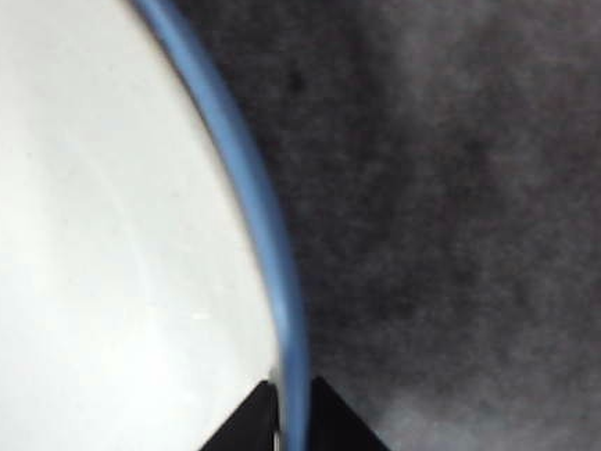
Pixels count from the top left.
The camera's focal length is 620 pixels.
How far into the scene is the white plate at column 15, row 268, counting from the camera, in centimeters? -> 16.3 centimetres
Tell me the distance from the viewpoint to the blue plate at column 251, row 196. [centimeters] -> 11.0 centimetres
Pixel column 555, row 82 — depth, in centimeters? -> 9.9 centimetres
